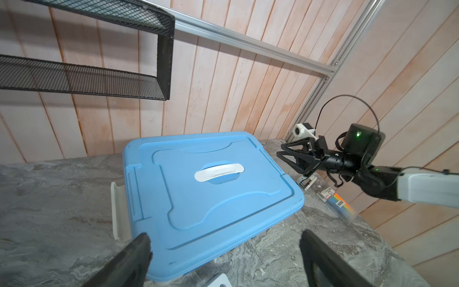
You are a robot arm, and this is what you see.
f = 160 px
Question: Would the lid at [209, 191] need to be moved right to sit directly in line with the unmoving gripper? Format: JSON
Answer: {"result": true}

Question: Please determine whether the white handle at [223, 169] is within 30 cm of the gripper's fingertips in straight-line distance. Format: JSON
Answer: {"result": true}

